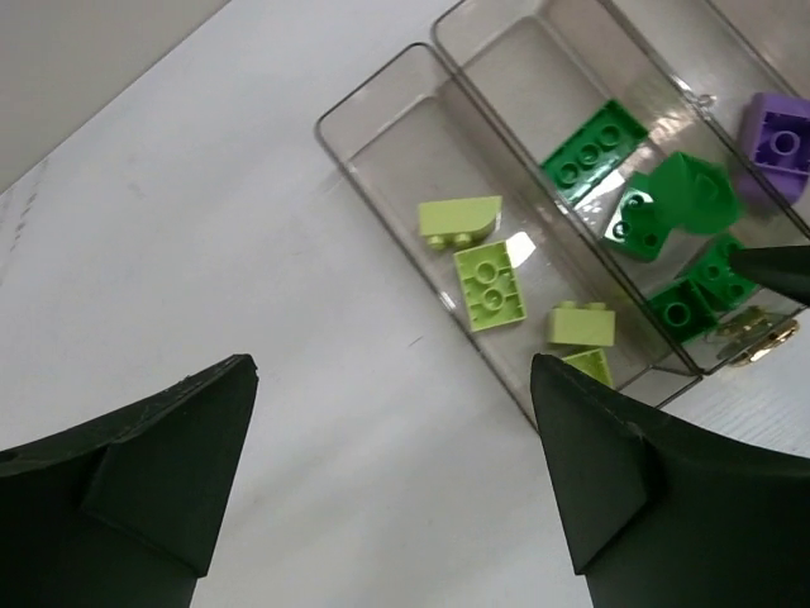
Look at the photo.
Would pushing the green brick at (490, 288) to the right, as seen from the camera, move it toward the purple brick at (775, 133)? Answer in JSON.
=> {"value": "yes"}
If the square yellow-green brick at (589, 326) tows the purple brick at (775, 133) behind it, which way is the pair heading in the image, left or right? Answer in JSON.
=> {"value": "left"}
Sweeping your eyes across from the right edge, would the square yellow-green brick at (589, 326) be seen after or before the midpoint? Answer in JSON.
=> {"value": "before"}
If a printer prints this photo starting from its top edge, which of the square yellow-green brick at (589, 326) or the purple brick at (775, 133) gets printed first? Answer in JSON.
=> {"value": "the purple brick"}
